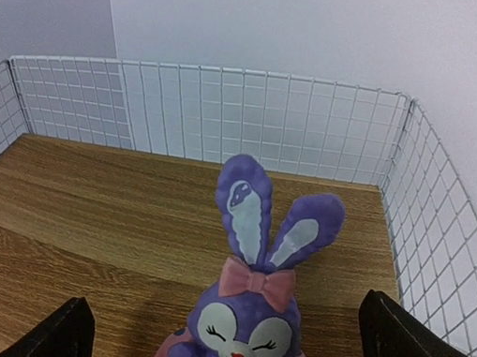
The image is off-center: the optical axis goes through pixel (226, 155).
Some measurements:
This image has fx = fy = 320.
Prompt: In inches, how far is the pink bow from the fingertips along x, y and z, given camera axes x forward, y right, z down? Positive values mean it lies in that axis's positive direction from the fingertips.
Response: (-0.3, 0.6, -0.6)

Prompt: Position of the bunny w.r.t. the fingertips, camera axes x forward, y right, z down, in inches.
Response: (-0.3, 0.2, -0.2)

